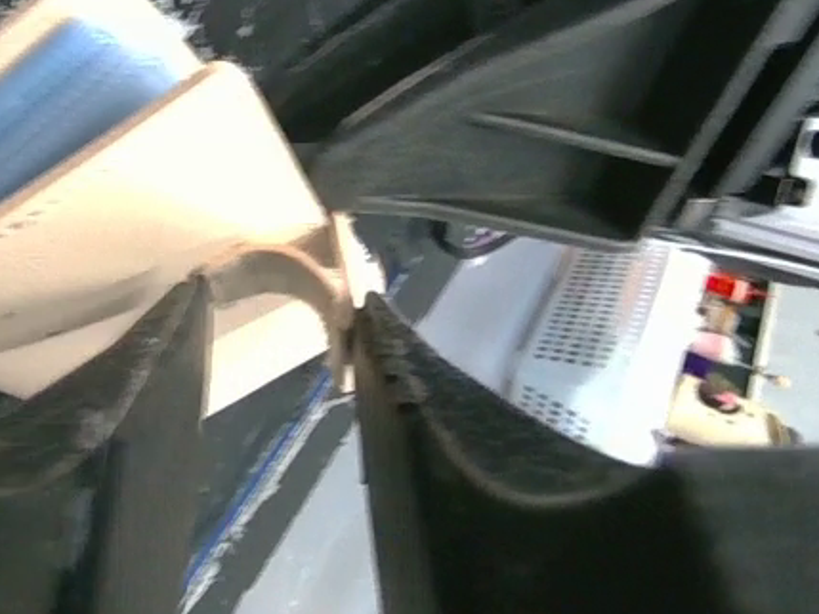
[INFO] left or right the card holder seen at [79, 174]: left
